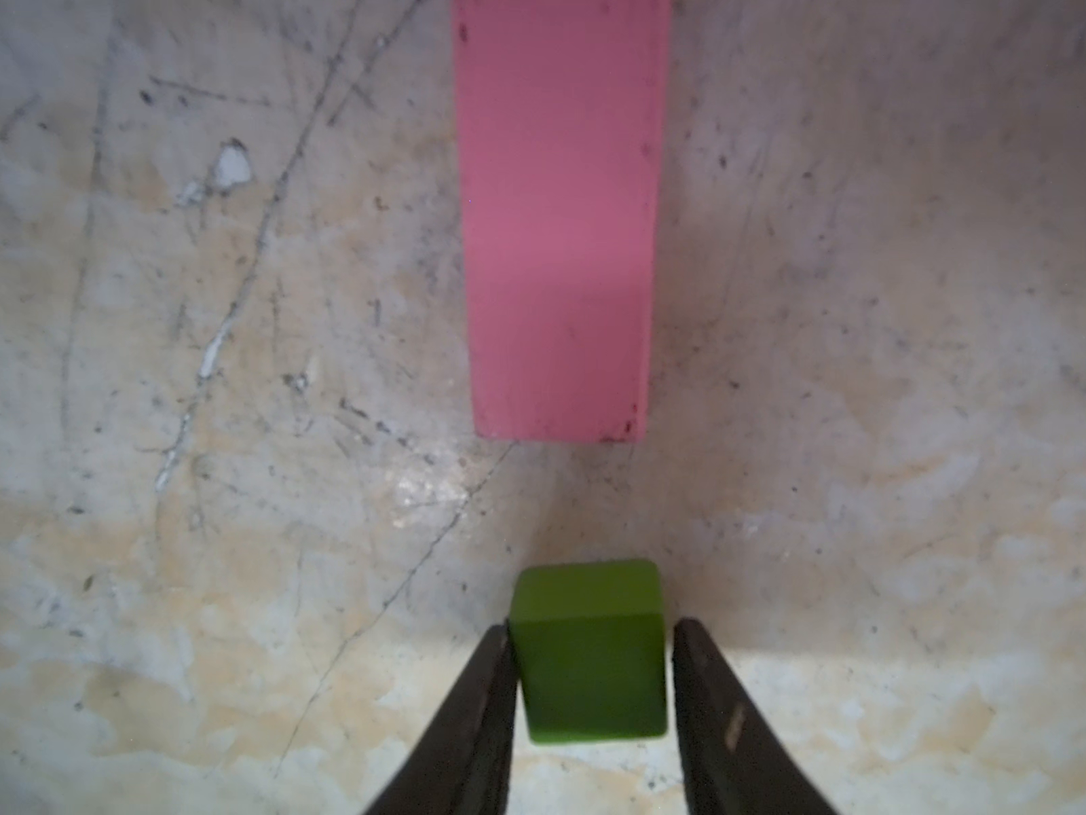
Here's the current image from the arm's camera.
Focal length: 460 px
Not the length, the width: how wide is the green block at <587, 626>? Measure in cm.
2.8
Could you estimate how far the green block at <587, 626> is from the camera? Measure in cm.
8.4
